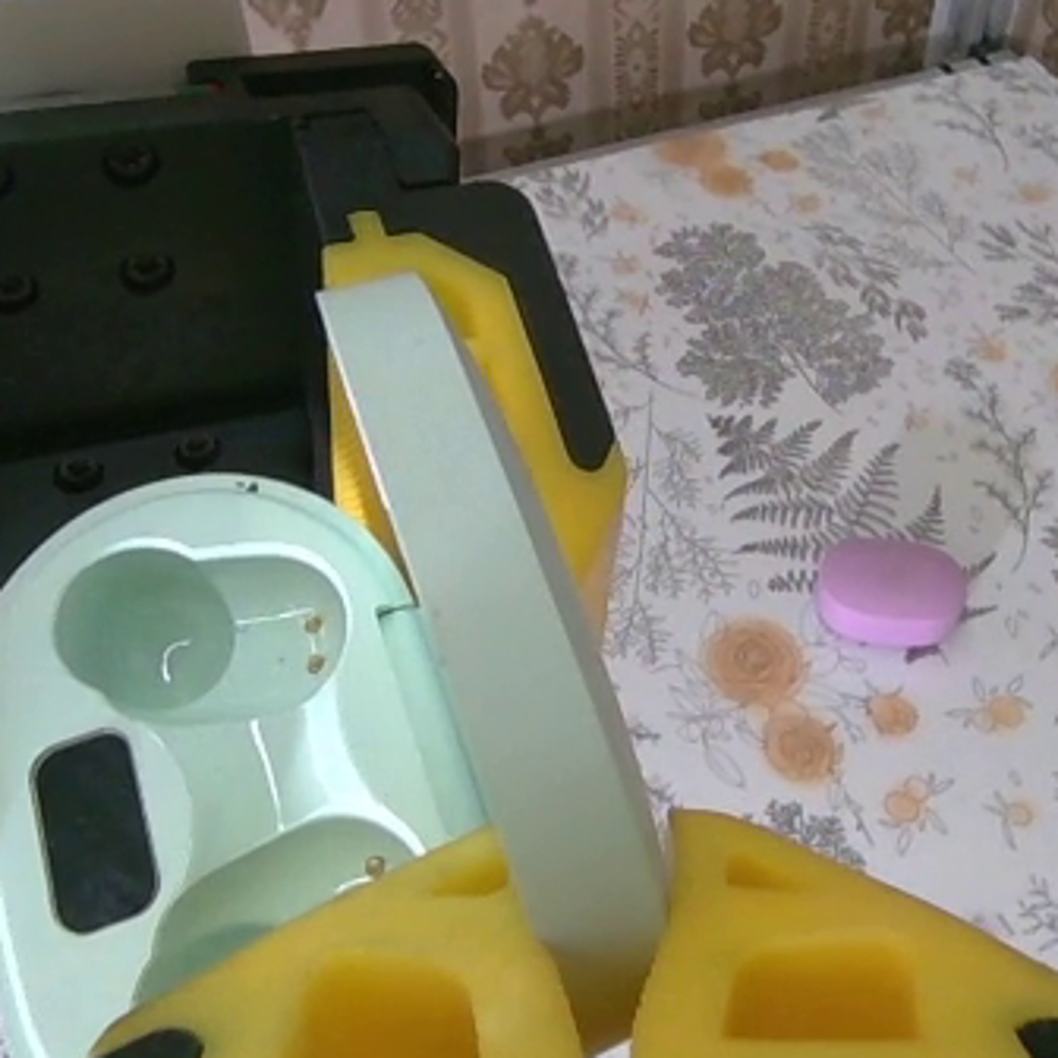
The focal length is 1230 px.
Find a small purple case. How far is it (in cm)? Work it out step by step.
Location: (892, 593)
Edge pixels: (817, 582), (963, 603)
Span in pixels = √((963 − 817)² + (603 − 582)²) = 148 px
Actual span ≈ 5.8 cm
Depth = focal length × actual span / span in pixels = 1230 × 5.8 / 148 = 48.2 cm
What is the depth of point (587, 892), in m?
0.075
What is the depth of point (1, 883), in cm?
9.5
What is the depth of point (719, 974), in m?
0.069
